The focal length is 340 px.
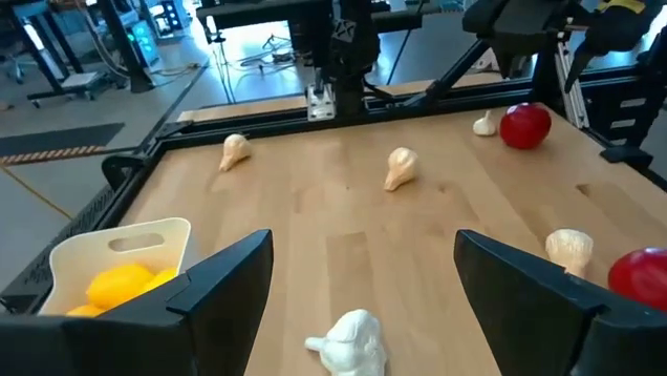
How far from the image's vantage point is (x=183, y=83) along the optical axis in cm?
363.4

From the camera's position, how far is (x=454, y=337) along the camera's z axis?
0.298 metres

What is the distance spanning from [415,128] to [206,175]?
37.1 cm

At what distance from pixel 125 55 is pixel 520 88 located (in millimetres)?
3919

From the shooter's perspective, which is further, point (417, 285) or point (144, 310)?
point (417, 285)

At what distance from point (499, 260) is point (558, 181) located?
1.480 ft

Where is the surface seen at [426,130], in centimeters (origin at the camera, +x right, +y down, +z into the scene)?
(16.3, -10.0, 59.8)

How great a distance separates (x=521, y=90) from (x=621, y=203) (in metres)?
0.312

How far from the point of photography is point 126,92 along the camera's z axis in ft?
11.815

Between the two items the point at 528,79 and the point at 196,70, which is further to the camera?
the point at 196,70

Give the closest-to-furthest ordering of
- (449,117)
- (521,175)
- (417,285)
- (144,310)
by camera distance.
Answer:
1. (144,310)
2. (417,285)
3. (521,175)
4. (449,117)

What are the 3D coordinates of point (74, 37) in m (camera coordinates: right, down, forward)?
(-3.077, -1.791, 4.044)

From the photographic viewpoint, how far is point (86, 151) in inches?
102.37

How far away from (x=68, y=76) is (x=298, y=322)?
483.2 centimetres

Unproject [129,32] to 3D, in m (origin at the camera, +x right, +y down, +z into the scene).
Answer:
(-2.199, -1.678, 3.660)

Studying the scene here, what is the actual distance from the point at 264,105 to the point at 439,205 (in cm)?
48.0

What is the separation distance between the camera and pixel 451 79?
1.999 ft

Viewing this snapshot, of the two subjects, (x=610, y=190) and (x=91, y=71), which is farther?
(x=91, y=71)

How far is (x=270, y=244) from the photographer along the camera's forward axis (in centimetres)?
10.2

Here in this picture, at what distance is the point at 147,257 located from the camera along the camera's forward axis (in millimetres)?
362

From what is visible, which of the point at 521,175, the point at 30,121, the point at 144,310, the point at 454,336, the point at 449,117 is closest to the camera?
the point at 144,310

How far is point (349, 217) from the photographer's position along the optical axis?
0.442 m

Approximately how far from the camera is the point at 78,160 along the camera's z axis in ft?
8.228
